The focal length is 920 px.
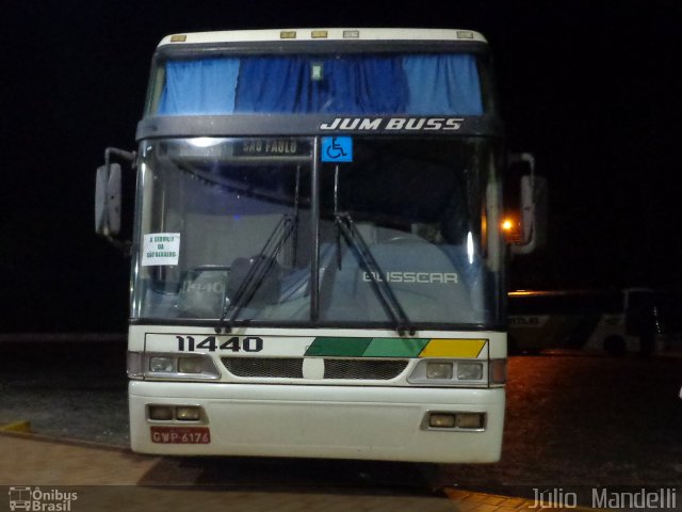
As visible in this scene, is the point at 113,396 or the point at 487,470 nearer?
the point at 487,470

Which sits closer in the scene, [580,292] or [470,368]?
[470,368]

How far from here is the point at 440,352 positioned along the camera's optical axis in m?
6.28

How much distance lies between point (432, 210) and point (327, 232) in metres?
0.77

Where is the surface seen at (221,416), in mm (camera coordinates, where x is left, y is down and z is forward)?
(826, 1105, 6340)

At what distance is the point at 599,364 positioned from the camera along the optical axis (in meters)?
22.1

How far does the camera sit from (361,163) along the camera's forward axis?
6.60m

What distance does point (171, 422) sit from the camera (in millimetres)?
6395

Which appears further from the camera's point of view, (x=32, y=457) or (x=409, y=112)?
(x=32, y=457)

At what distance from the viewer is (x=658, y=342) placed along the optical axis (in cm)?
2581

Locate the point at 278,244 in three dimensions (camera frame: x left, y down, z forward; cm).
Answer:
(44, -8, 648)

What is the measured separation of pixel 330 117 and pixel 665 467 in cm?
505

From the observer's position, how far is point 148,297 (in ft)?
21.4

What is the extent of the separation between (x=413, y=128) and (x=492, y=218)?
854 millimetres

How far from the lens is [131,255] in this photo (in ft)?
22.2

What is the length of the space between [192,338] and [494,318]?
6.87ft

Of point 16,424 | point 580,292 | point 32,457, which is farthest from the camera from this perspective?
point 580,292

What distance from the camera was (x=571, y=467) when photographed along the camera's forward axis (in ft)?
29.5

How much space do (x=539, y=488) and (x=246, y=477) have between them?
2526 millimetres

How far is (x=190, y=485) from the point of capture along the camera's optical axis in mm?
7340

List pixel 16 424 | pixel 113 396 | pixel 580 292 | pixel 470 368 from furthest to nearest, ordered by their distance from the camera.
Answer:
pixel 580 292 → pixel 113 396 → pixel 16 424 → pixel 470 368

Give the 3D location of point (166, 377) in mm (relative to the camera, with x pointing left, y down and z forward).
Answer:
(1212, 842, 6402)

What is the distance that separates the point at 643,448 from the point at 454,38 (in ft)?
18.0
